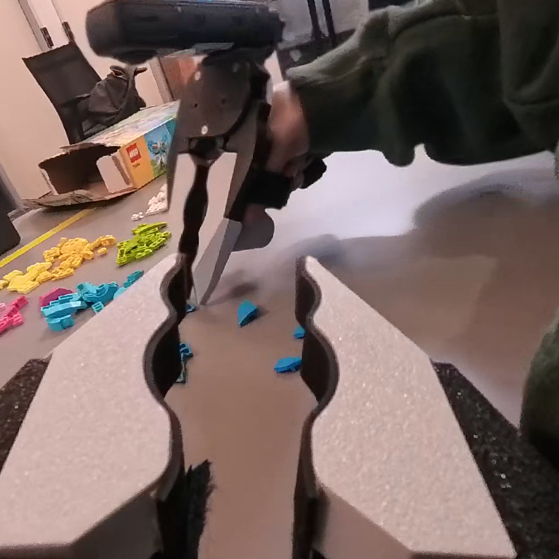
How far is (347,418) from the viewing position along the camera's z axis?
82 millimetres

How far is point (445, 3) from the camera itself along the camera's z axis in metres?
0.34

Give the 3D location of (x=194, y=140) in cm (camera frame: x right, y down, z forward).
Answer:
(-6.1, -9.4, 33.9)

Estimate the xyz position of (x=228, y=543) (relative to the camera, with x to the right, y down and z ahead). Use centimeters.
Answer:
(-2.0, 9.8, 17.7)

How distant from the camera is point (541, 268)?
0.28m

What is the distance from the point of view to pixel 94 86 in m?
3.32

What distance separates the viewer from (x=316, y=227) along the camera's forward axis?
1.326ft

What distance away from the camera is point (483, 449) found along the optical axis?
78 mm

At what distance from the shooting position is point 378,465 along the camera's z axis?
0.07 metres

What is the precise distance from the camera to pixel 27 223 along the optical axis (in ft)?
2.26

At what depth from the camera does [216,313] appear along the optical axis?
0.33 metres
